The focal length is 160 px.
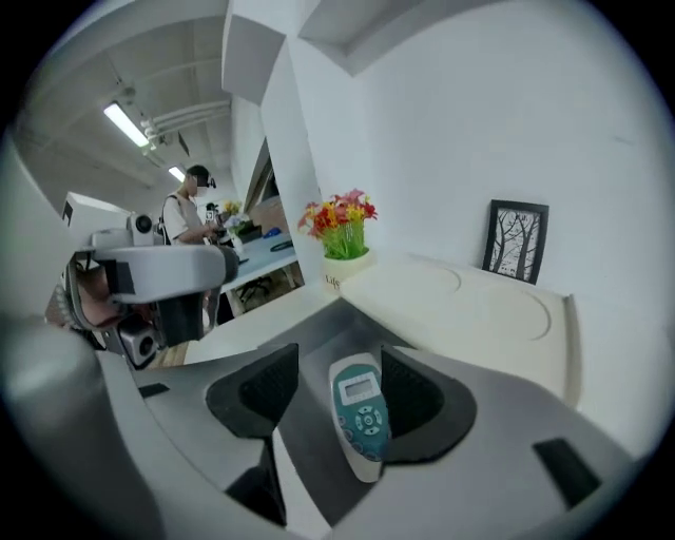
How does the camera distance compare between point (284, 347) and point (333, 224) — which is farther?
point (333, 224)

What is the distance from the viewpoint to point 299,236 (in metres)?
0.638

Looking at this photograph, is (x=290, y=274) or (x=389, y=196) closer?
(x=389, y=196)

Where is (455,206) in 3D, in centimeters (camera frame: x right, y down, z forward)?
(25.7, -13.8, 29.9)

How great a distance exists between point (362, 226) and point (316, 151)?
0.805 ft

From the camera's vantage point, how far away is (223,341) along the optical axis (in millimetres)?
259

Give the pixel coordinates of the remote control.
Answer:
(359, 412)

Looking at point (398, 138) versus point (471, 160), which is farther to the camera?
point (398, 138)

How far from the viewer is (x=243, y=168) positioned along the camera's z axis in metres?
1.648

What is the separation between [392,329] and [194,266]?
0.154 meters

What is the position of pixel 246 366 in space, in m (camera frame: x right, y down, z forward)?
(-0.044, 0.047, 0.061)

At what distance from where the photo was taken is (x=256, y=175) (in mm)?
1417

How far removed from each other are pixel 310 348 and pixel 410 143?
0.480m

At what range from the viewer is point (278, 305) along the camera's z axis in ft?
1.124

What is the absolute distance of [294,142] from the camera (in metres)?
0.380

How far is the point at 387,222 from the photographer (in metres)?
0.479

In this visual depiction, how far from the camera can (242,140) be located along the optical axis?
1.226 m

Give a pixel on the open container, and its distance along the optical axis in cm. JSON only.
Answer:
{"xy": [307, 343], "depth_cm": 20.0}

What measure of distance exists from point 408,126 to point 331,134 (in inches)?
7.68
